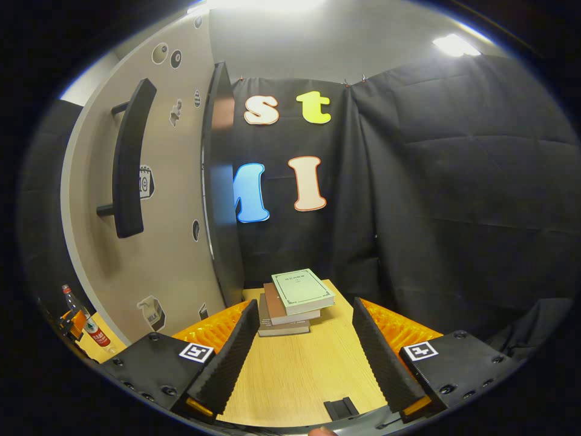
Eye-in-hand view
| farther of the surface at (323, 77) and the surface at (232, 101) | surface at (323, 77) |
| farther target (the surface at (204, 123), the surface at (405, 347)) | surface at (204, 123) |
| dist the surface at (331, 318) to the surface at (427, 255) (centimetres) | 46.9 |
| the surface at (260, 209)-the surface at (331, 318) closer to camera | surface at (331, 318) |
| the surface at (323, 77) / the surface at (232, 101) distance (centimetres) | 69.7 |
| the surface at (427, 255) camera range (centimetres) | 61.8 |
